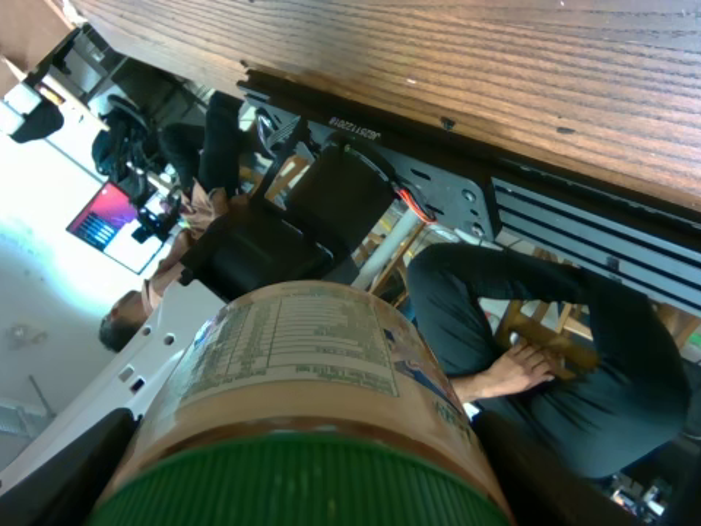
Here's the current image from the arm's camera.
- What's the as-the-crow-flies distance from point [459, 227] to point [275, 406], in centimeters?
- 28.6 cm
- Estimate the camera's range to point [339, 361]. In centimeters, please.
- 8.0 cm
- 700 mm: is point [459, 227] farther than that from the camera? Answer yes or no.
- No
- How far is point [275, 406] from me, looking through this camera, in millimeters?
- 69 mm
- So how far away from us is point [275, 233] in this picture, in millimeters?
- 292 mm
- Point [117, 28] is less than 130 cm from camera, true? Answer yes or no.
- Yes
